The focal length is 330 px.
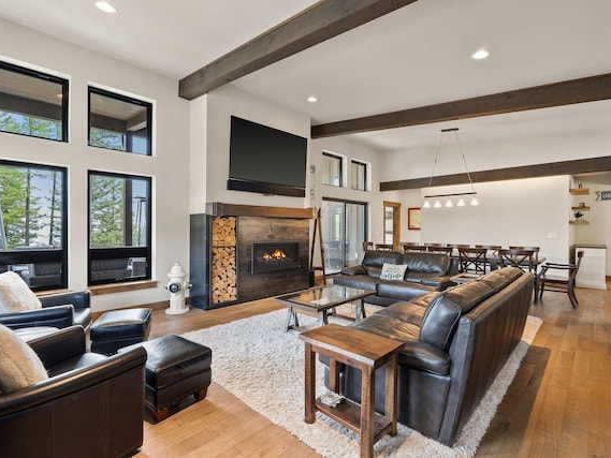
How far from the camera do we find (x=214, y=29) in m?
3.63

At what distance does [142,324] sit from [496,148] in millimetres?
8124

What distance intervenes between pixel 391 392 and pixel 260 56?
359cm

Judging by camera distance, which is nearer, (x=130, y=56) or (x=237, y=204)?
(x=130, y=56)

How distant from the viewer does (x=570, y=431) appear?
206 centimetres

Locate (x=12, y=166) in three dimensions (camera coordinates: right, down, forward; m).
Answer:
(-3.38, -0.72, 3.75)

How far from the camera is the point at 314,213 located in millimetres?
6458

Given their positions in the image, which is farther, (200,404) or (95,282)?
(95,282)

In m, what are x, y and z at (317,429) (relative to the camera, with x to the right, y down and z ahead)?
(0.07, 1.26, 2.05)

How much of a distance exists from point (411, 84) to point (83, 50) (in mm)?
4468

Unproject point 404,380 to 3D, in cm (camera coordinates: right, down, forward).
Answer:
(61, 93, 201)

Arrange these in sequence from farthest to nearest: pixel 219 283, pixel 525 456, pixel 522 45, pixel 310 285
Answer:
pixel 310 285, pixel 219 283, pixel 522 45, pixel 525 456

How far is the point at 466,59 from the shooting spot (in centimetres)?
407

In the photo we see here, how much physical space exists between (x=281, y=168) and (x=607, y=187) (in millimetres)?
8199

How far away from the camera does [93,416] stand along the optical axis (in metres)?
1.50

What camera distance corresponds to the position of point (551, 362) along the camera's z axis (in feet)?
10.3

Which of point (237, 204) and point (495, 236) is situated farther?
point (495, 236)

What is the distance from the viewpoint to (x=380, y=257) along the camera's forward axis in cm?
574

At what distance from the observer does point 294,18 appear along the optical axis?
3331 millimetres

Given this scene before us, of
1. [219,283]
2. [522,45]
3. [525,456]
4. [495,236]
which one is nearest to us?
[525,456]

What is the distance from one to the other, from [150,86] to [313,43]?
2.71m

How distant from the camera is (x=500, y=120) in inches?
249

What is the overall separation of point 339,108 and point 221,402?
5224mm
